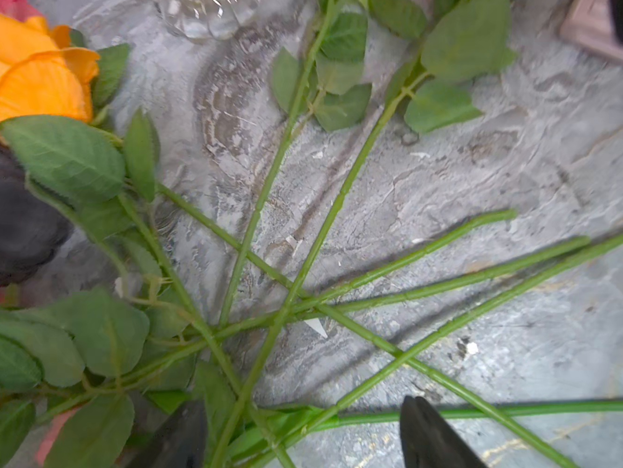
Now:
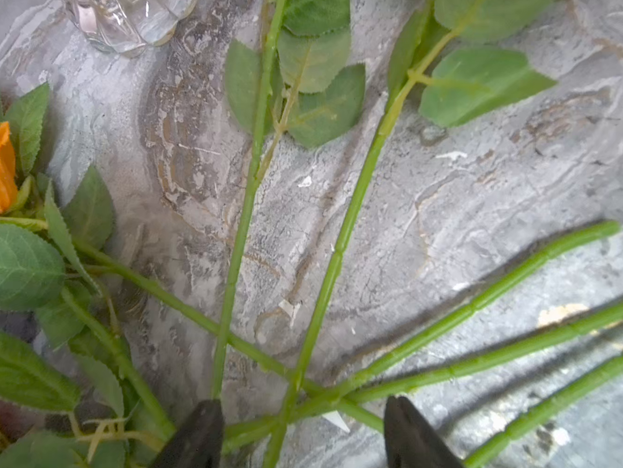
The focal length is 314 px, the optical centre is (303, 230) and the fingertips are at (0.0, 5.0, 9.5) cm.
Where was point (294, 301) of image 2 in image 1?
[298, 237]
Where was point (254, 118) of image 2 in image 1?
[291, 102]
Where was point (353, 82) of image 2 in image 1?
[361, 95]
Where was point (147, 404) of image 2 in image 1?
[177, 289]
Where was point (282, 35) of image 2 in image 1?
[318, 53]
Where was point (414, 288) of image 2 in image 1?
[385, 238]
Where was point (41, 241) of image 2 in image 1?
[114, 150]
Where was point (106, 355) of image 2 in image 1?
[148, 248]
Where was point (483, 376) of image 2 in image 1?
[426, 302]
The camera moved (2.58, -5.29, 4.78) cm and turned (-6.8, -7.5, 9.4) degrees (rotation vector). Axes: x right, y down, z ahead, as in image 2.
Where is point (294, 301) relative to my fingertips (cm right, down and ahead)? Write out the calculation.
In image 1: (298, 237)
Lens distortion: small
Corrected for the turn = (298, 237) rotated by (6.8, 7.5, -9.4) degrees = (337, 197)
Shift in y = 197 - 301 = -104 px
Pixels from centre = 197 - 230 = -33 px
Depth = (focal length * move down - pixels from centre * move ahead) / shift = (314 * (-5.29) - (-33) * 4.78) / (-104) = (-1661.06 - (-157.74)) / (-104) = -1503.32 / (-104) = 14.5 cm
Right of the camera: about -0.4 cm
Down from the camera: about 3.0 cm
Offset = (right, down, depth) - fingertips = (-0.4, 3.0, 14.5) - (0.0, 5.0, 9.5) = (-0.4, -2.0, 5.0) cm
Between the fingers? no
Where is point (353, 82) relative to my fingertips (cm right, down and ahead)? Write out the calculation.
In image 1: (361, 95)
Lens distortion: small
Corrected for the turn = (361, 95) rotated by (6.8, 7.5, -9.4) degrees = (381, 31)
Shift in y = 31 - 82 = -51 px
Pixels from centre = 31 - 230 = -199 px
Depth = (focal length * move down - pixels from centre * move ahead) / shift = (314 * (-5.29) - (-199) * 4.78) / (-51) = (-1661.06 - (-951.22)) / (-51) = -709.84 / (-51) = 13.9 cm
Right of the camera: about 2.2 cm
Down from the camera: about -6.2 cm
Offset = (right, down, depth) - fingertips = (2.2, -6.2, 13.9) - (0.0, 5.0, 9.5) = (2.2, -11.2, 4.4) cm
Between the fingers? no
